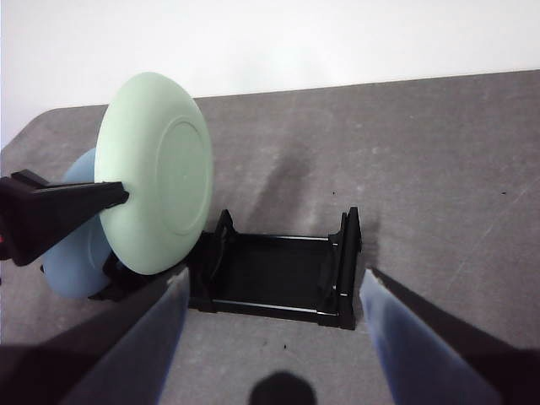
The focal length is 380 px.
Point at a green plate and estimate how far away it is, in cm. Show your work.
Position in the image: (154, 148)
Edges: (153, 73), (153, 273)
Span in pixels = 273 - 73 = 200 px
Actual span ≈ 19.1 cm
Distance from the camera = focal length × actual span / span in pixels = 380 × 19.1 / 200 = 36.3 cm
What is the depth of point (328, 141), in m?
0.654
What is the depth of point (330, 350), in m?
0.421
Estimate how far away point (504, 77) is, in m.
0.660
